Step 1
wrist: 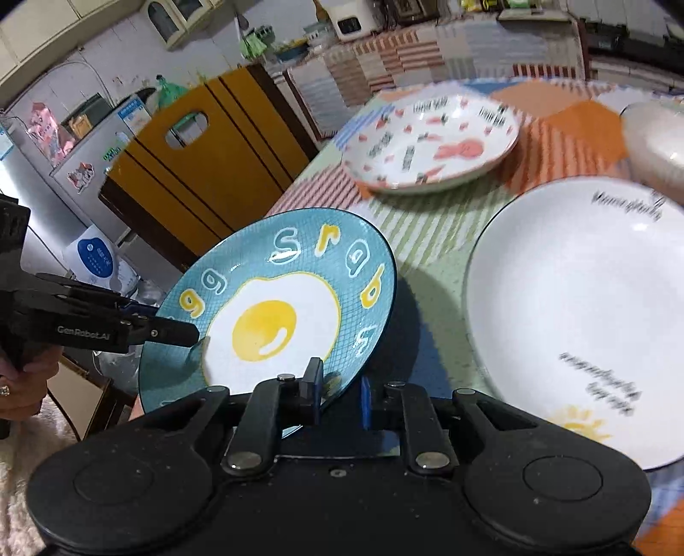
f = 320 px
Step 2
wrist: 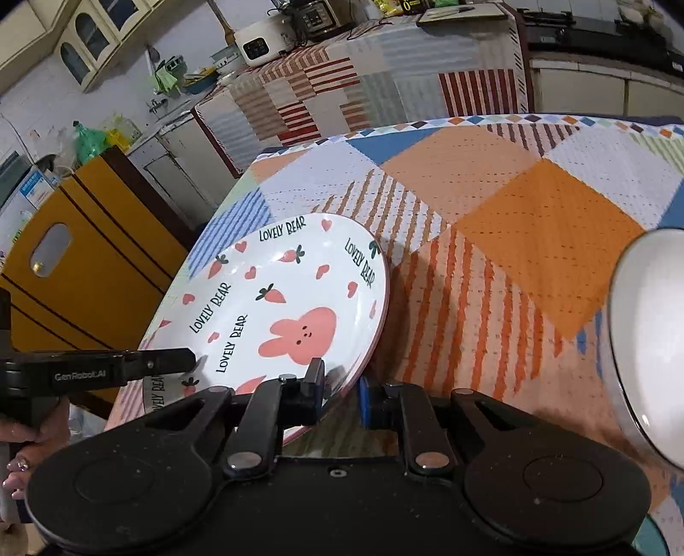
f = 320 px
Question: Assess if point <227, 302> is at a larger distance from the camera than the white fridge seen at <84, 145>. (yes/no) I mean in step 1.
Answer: no

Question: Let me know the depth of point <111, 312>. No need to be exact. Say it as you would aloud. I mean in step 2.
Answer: forty-five centimetres

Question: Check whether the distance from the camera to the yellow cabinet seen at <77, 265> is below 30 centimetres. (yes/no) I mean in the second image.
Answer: no

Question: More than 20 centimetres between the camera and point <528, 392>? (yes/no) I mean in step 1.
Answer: no

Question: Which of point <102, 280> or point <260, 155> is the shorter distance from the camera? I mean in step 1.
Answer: point <260, 155>

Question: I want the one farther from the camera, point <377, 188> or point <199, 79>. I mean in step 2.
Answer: point <199, 79>

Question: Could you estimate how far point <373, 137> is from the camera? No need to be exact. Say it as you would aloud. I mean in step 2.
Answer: thirty-five centimetres

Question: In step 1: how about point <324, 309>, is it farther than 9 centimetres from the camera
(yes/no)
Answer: yes

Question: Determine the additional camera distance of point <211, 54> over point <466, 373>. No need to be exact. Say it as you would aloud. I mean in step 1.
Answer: one hundred fifty-nine centimetres

